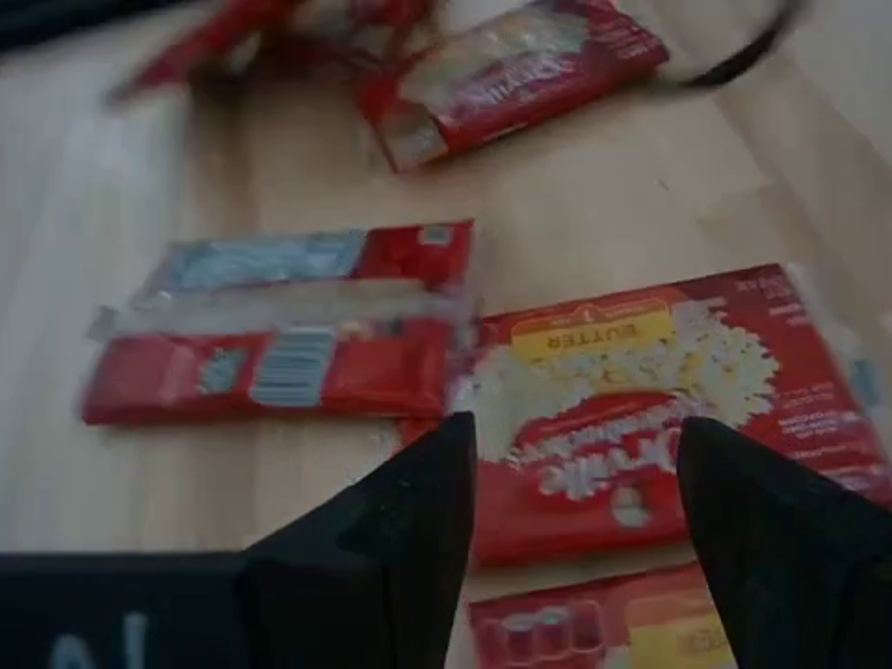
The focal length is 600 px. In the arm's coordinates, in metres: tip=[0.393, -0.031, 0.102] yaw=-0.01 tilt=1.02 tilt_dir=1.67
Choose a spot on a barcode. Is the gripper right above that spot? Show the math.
Barcode: pixel (294, 363)
Going straight down, the gripper lands at: (621, 586)
Offset right in the image ≈ -0.120 m
Offset up in the image ≈ 0.087 m
Image right, in the arm's axes = (cos(yaw), sin(yaw)) = (cos(-0.01), sin(-0.01)) = (1.000, -0.010)
Image up, in the arm's axes = (-sin(yaw), cos(yaw)) = (0.010, 1.000)
Move = offset right * image right + offset up * image up = -0.120 * (1.000, -0.010) + 0.087 * (0.010, 1.000) = (-0.119, 0.088) m
New position = tip + move = (0.393, -0.031) + (-0.119, 0.088) = (0.274, 0.057) m
Distance to move = sqrt((-0.119)^2 + 0.088^2) = 0.148 m
Lined up (within 0.02 m)? 0.148 >= 0.02, so no
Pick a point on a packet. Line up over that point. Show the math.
Packet: pixel (534, 64)
Going straight down, the gripper lands at: (621, 586)
Offset right in the image ≈ -0.022 m
Offset up in the image ≈ 0.272 m
Image right, in the arm's axes = (cos(yaw), sin(yaw)) = (cos(-0.01), sin(-0.01)) = (1.000, -0.010)
Image up, in the arm's axes = (-sin(yaw), cos(yaw)) = (0.010, 1.000)
Move = offset right * image right + offset up * image up = -0.022 * (1.000, -0.010) + 0.272 * (0.010, 1.000) = (-0.019, 0.272) m
New position = tip + move = (0.393, -0.031) + (-0.019, 0.272) = (0.374, 0.241) m
Distance to move = sqrt((-0.019)^2 + 0.272^2) = 0.273 m
Already lined up (within 0.02 m)? 0.273 >= 0.02, so no
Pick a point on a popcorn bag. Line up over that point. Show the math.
Popcorn bag: pixel (301, 324)
Going straight down, the gripper lands at: (621, 586)
Offset right in the image ≈ -0.122 m
Offset up in the image ≈ 0.107 m
Image right, in the arm's axes = (cos(yaw), sin(yaw)) = (cos(-0.01), sin(-0.01)) = (1.000, -0.010)
Image up, in the arm's axes = (-sin(yaw), cos(yaw)) = (0.010, 1.000)
Move = offset right * image right + offset up * image up = -0.122 * (1.000, -0.010) + 0.107 * (0.010, 1.000) = (-0.121, 0.108) m
New position = tip + move = (0.393, -0.031) + (-0.121, 0.108) = (0.272, 0.077) m
Distance to move = sqrt((-0.121)^2 + 0.108^2) = 0.162 m
Already lined up (within 0.02 m)? 0.162 >= 0.02, so no
